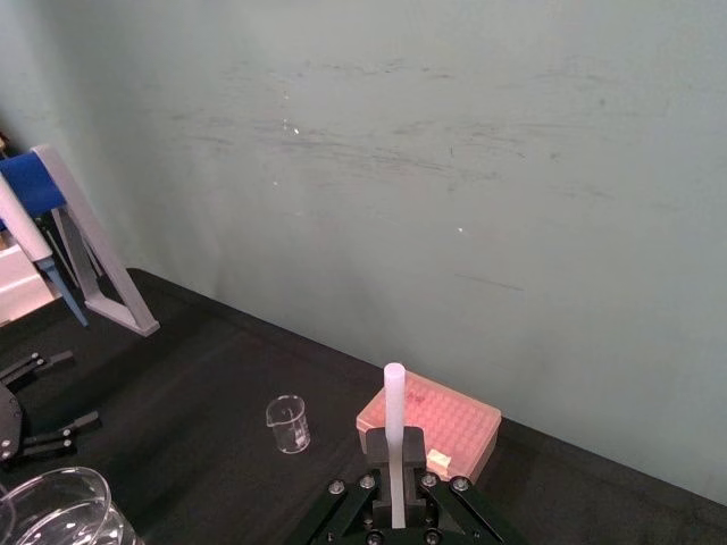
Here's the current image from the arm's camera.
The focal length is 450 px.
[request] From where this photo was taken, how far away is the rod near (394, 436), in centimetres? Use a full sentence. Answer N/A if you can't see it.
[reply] In camera coordinates, the rod near (394, 436) has a depth of 15.8 cm.
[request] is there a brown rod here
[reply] no
